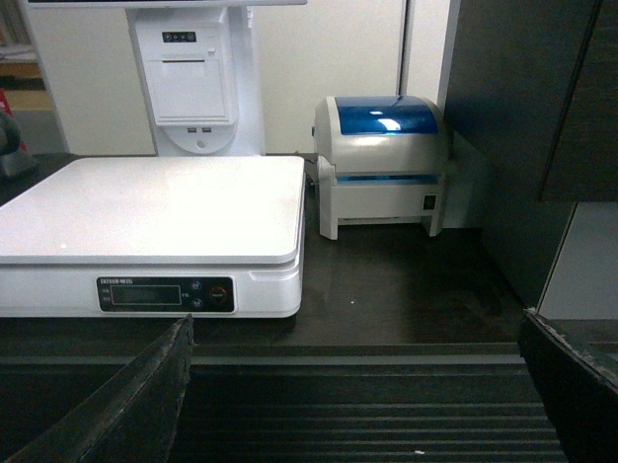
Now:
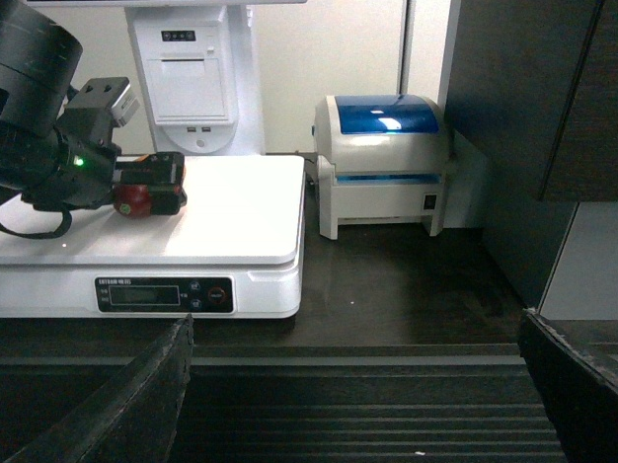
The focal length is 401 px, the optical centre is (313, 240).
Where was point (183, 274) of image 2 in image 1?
[184, 274]
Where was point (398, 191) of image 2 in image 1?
[397, 191]
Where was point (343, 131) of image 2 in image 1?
[342, 132]
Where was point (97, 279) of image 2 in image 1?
[98, 279]
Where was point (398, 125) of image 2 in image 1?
[397, 126]
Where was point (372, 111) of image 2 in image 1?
[372, 111]
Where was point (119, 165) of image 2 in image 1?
moved
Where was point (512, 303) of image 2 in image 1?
[512, 303]
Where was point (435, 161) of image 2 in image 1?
[435, 162]
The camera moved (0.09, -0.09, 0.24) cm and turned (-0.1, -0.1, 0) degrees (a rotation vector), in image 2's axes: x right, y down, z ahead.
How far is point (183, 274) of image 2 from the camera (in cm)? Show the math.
Match in image 1: (184, 274)
Lens distortion: small
With the camera's turn undone = (184, 274) rotated by (0.1, 0.1, 0) degrees = (185, 273)
Parallax in x = 185 - 183 = 2 px, too small to triangulate
Depth by eye ≈ 37.0 cm
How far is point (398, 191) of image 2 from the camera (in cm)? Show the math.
Match in image 1: (397, 191)
Lens distortion: small
With the camera's turn undone = (397, 191) rotated by (0.1, 0.1, 0) degrees = (398, 190)
Parallax in y = 190 - 191 = -1 px, too small to triangulate
Depth by eye ≈ 52.3 cm
